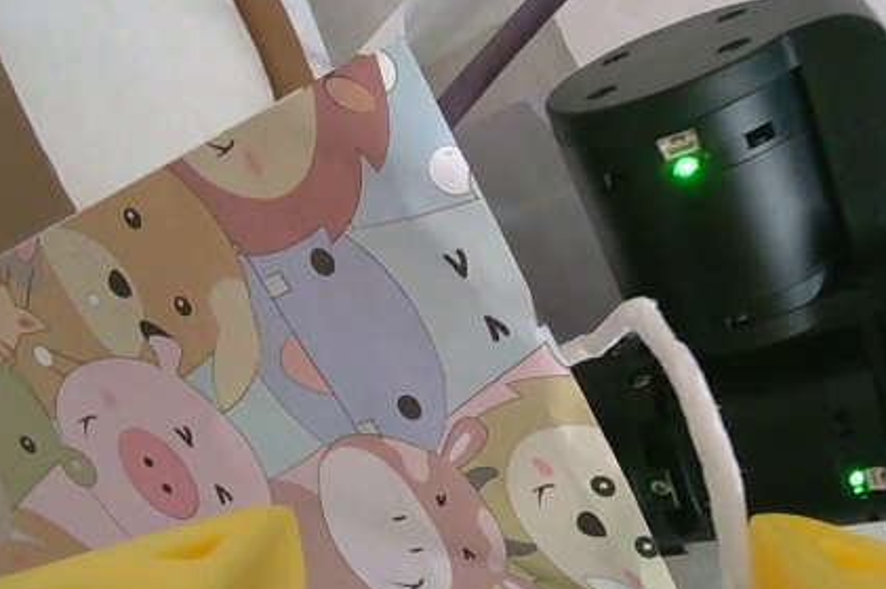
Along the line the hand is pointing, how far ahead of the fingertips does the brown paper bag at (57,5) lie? The brown paper bag at (57,5) is 0.329m ahead.
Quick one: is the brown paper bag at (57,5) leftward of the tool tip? Yep
